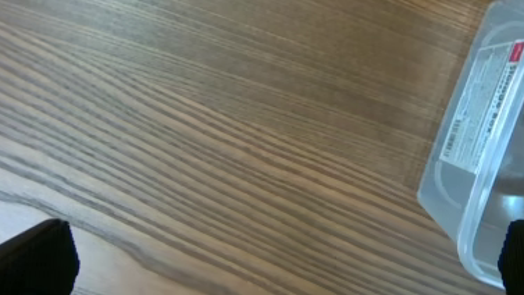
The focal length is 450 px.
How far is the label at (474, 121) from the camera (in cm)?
27.0
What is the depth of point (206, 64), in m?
0.314
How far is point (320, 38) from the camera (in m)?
0.320
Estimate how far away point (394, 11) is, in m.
0.324
